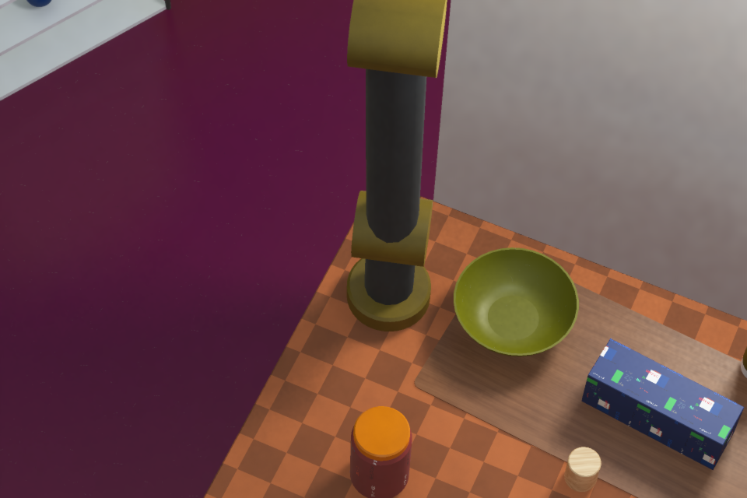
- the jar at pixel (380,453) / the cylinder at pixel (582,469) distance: 1 ft.
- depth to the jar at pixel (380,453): 8 ft.
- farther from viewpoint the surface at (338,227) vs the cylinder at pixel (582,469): The surface at (338,227).
